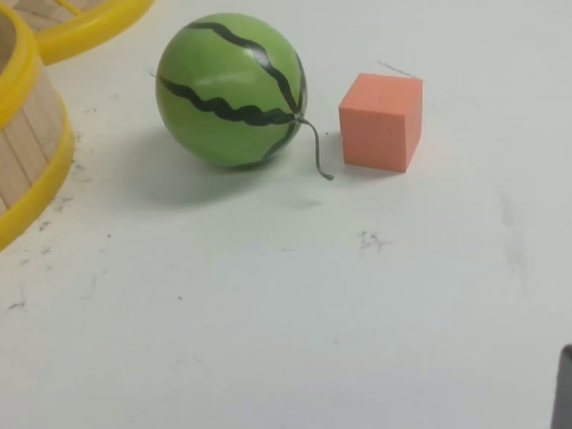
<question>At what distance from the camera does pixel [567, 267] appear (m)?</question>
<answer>0.309m</answer>
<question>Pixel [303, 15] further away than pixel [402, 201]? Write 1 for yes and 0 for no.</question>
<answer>1</answer>
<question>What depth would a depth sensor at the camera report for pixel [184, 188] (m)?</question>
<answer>0.386m</answer>
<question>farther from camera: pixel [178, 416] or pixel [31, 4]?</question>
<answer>pixel [31, 4]</answer>
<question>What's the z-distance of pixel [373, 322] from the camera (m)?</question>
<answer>0.301m</answer>
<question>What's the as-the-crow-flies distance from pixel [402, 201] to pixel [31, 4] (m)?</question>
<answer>0.330m</answer>
